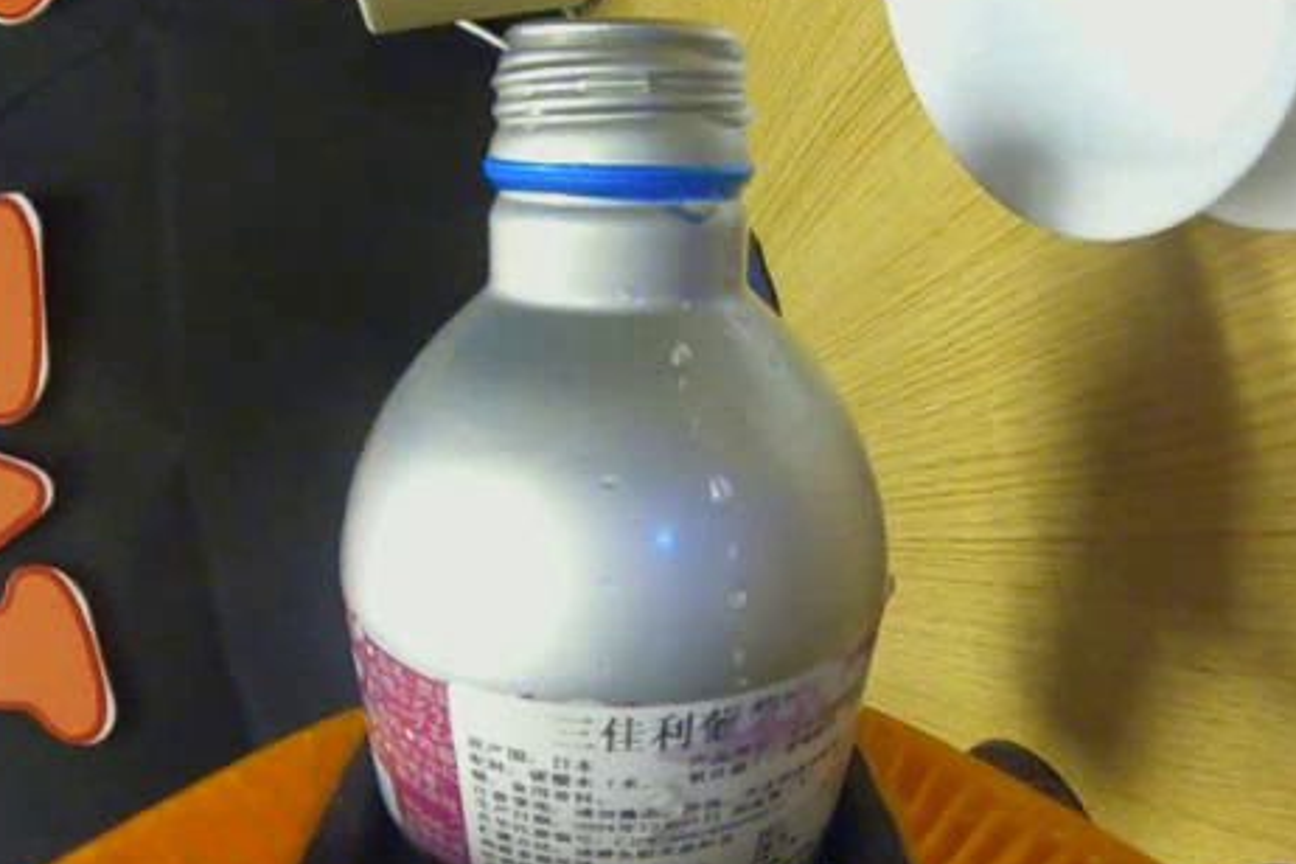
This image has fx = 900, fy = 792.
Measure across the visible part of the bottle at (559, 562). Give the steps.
Actual span ~ 5.6 cm
Edge pixels: (347, 597), (881, 510)
Span in the image = sqrt((881 - 347)**2 + (597 - 510)**2) = 541 px
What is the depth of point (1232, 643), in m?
0.129
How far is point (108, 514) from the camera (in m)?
0.529
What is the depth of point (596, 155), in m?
0.082
